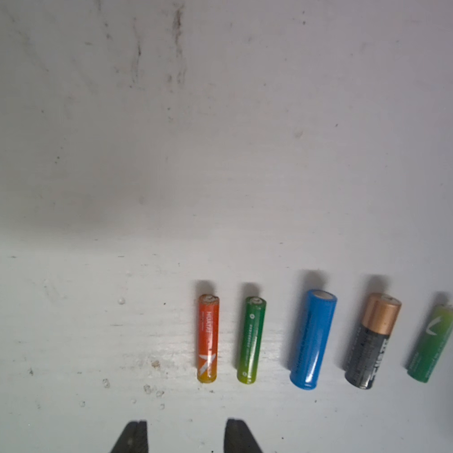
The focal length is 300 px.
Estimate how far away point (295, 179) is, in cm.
13.7
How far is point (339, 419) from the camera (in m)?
0.185
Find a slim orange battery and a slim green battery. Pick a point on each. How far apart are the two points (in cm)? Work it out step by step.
Slim orange battery: at (207, 338), depth ≈ 14.6 cm
Slim green battery: at (250, 340), depth ≈ 15.0 cm
Offset across the image ≈ 2.2 cm
Depth offset = 15.0 − 14.6 = 0.4 cm
Straight-line distance = √(offset across the image² + depth offset²) = √(2.2² + 0.4²) = 2.2 cm
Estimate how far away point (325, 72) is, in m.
0.125
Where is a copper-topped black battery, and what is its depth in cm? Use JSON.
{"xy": [371, 345], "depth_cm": 15.6}
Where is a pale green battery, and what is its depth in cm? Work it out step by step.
Location: (433, 343)
Opposite edges: (414, 378), (450, 305)
Span in the image = √((450 − 414)² + (378 − 305)²) = 81 px
True span ≈ 4.3 cm
Distance = focal length × true span ÷ span in the image = 300 × 4.3 ÷ 81 = 15.9 cm
